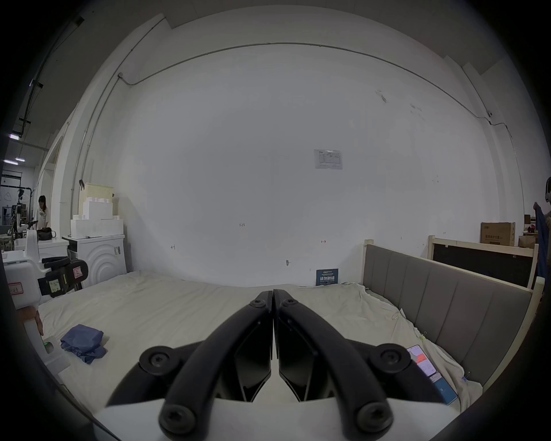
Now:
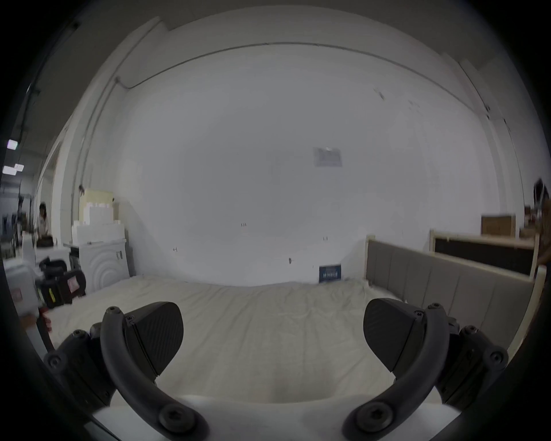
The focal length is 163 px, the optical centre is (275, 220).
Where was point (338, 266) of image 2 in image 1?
[335, 270]
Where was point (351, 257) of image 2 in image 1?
[349, 261]
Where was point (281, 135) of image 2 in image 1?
[283, 137]
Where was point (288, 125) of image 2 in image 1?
[290, 127]
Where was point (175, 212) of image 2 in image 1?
[174, 210]
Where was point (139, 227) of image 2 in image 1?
[138, 223]
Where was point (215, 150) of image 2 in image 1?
[216, 150]
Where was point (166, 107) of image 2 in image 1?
[170, 105]
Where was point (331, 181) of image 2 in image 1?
[331, 184]
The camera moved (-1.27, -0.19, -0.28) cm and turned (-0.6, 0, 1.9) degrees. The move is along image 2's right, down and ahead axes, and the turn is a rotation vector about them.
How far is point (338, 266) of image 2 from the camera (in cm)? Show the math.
Match in image 1: (335, 270)
Lens distortion: small
Corrected for the turn = (335, 270) rotated by (0.6, 0, -1.9) degrees = (336, 266)
Disparity in x = 336 - 338 = -2 px, too small to triangulate
Depth by eye ≈ 118.1 cm
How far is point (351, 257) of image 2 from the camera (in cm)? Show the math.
Match in image 1: (349, 261)
Lens distortion: too large to triangulate
Depth by eye ≈ 117.6 cm
